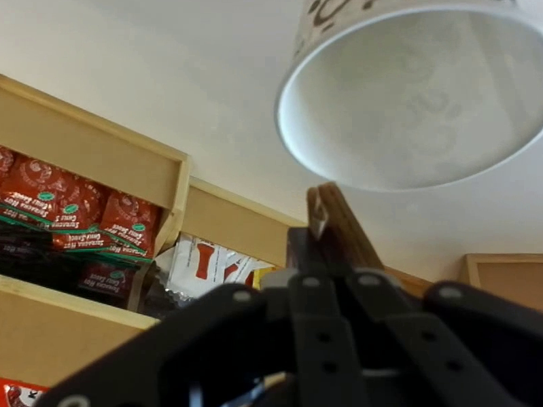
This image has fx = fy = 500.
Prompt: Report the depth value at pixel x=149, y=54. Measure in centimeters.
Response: About 30.0 cm.

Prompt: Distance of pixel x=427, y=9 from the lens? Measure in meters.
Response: About 0.135 m.

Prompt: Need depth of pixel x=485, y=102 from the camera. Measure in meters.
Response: About 0.185 m from the camera.

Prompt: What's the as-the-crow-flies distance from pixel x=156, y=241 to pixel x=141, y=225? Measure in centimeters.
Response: I get 1.8 cm.

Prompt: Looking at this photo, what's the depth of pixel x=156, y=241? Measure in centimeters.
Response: 35.4 cm.

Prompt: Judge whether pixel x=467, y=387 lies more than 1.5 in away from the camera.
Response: Yes

